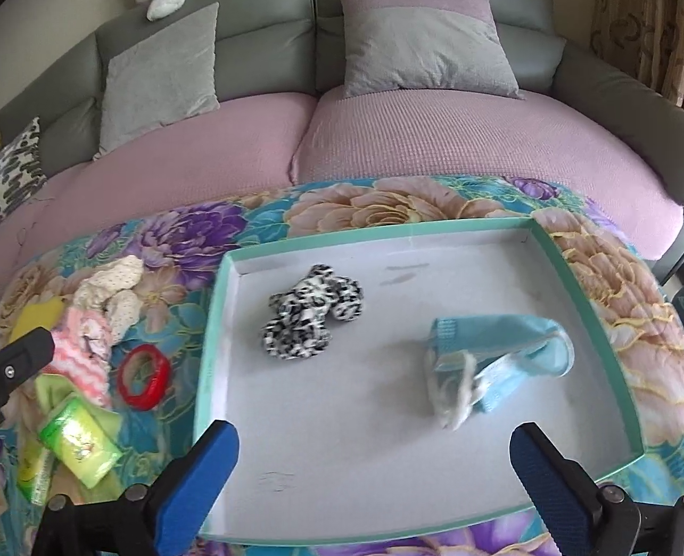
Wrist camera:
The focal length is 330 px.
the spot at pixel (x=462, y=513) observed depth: 148mm
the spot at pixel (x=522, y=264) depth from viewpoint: 268mm
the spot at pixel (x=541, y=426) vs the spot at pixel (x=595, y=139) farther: the spot at pixel (x=595, y=139)
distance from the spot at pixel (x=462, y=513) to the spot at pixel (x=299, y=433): 118mm
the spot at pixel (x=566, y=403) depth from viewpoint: 178mm
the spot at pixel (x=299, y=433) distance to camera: 197mm
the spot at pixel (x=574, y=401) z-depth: 178mm
